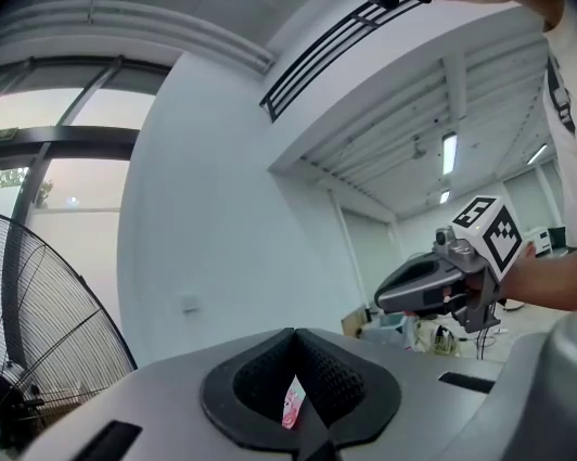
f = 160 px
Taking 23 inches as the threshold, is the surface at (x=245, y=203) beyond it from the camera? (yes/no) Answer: Yes.
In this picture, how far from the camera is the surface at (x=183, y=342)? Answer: Depth: 0.668 meters.
